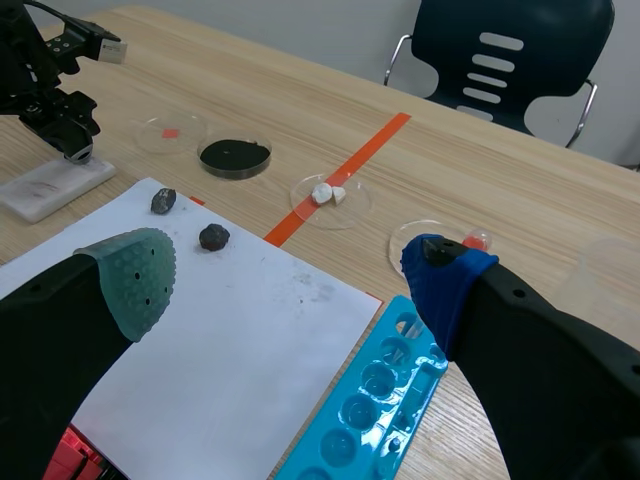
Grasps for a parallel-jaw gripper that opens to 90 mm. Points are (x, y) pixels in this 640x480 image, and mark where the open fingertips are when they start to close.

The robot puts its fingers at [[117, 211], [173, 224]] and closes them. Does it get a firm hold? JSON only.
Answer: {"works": false, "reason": "misses"}

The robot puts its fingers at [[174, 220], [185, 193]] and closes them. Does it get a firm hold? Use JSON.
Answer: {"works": false, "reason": "slips"}

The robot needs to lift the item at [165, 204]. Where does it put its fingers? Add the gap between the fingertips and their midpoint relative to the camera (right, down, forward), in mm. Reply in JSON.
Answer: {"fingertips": [[141, 210], [188, 199]], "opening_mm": 47, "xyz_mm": [-167, -34, 405]}

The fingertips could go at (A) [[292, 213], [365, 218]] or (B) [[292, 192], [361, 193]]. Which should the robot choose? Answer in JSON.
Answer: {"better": "B", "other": "misses"}

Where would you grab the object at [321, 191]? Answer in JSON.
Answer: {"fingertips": [[297, 211], [356, 185]]}

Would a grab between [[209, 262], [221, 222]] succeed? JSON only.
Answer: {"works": true}

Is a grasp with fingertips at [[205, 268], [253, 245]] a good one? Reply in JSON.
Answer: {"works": false, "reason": "misses"}

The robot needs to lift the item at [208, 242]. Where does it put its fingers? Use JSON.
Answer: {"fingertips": [[192, 253], [237, 229]]}

